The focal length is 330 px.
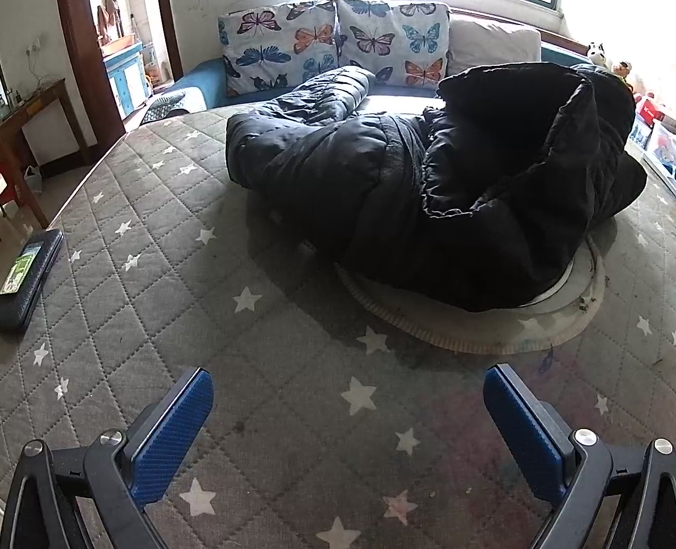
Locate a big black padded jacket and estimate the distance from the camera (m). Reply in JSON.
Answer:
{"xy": [432, 180], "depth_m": 0.180}

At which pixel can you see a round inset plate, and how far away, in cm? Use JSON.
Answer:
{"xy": [480, 328], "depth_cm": 22.9}

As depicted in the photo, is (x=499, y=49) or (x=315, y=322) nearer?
(x=315, y=322)

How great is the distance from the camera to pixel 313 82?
1.599ft

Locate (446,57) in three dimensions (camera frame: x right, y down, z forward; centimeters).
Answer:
(55.8, -113.4, 135.2)

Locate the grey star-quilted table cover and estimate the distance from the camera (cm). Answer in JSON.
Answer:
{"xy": [188, 318], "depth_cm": 25.1}

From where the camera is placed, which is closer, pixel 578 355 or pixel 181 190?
pixel 578 355

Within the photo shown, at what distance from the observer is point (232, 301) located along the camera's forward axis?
260 millimetres

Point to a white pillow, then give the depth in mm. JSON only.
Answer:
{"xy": [496, 42], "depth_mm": 1249}

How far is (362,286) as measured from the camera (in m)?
0.259

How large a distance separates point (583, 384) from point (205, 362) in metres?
0.295

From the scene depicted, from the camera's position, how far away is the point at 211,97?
123.1 cm

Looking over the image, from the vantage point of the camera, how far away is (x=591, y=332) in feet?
0.712

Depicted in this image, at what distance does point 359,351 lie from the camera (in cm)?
22.7

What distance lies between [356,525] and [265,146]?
0.286 metres

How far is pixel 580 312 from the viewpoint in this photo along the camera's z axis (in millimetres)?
230

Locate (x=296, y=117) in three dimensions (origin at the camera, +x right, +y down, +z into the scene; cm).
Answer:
(-6.1, -22.2, 41.9)

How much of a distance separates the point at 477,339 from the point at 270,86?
65.48 inches

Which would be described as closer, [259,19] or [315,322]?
[315,322]

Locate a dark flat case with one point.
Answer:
(26, 281)

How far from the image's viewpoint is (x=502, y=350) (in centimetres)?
21.7

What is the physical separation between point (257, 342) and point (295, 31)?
1.650m

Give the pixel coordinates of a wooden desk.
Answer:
[18, 127]
